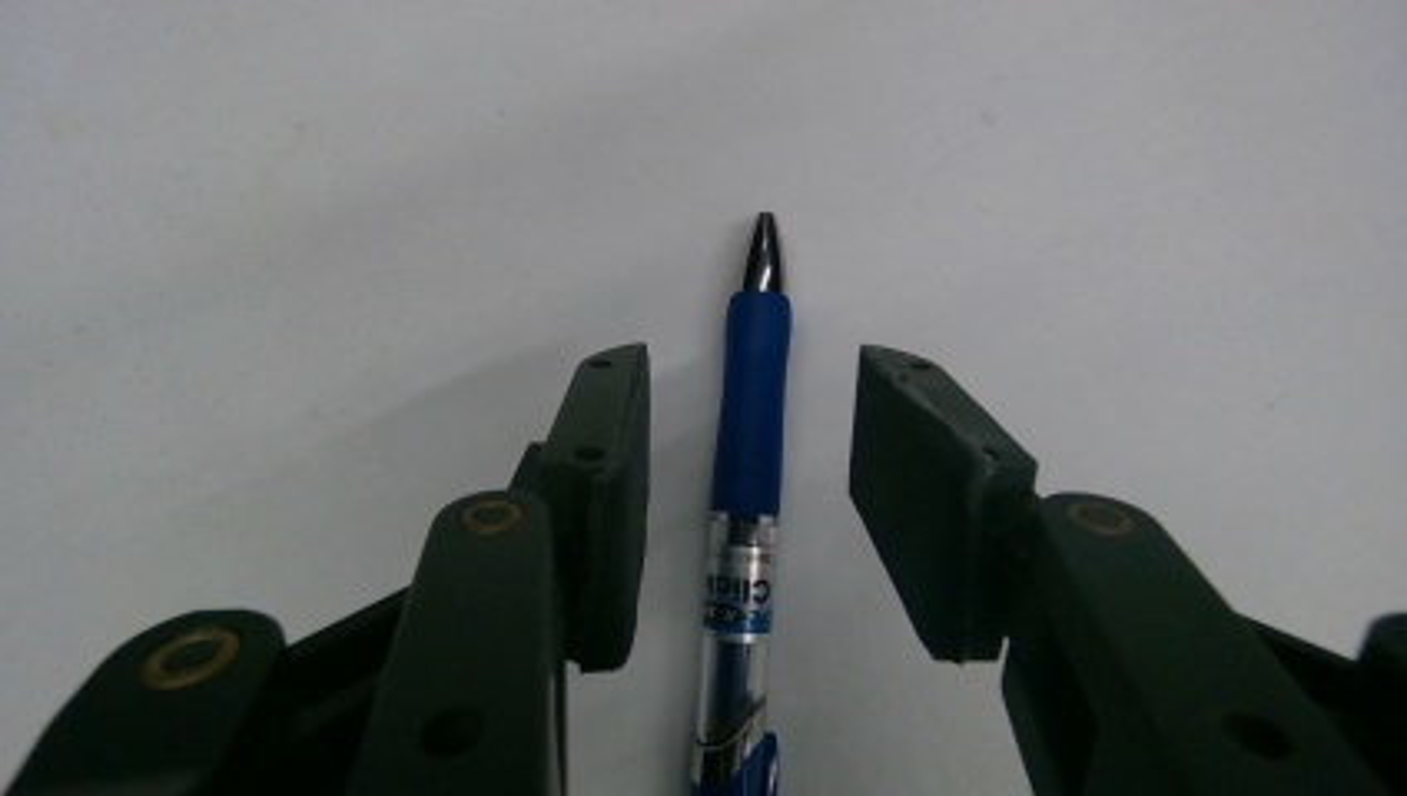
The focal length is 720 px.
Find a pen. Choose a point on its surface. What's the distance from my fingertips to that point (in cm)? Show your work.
Where the fingertips would meet: at (768, 411), depth ≈ 11.2 cm
Pen: at (735, 744), depth ≈ 11.7 cm
Forward = object depth - fingertip depth = 11.7 - 11.2 = 0.5 cm
Right of the fingertips ≈ -0.5 cm
Down from the fingertips ≈ 5.4 cm
Total distance = √(forward² + right² + down²) = √(0.5² + (-0.5)² + 5.4²) = 5.4 cm
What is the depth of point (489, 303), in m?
0.133
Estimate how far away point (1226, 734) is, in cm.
4.8
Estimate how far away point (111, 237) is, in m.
0.130
